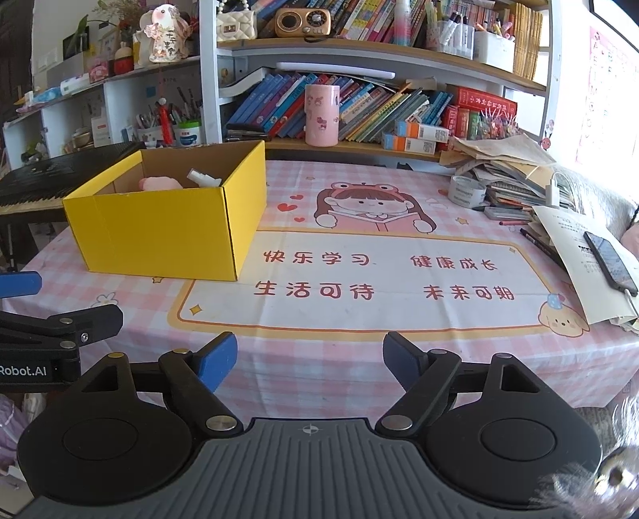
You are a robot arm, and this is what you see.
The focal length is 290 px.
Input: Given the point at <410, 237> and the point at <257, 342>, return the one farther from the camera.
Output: The point at <410, 237>.
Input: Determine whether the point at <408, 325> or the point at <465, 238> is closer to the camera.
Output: The point at <408, 325>.
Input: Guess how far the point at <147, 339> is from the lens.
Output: Roughly 27.6 cm.
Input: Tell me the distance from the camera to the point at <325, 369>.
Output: Roughly 26.4 cm.
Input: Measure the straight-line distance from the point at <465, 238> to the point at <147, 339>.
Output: Roughly 47.2 cm.
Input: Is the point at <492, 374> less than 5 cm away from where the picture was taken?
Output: Nope.
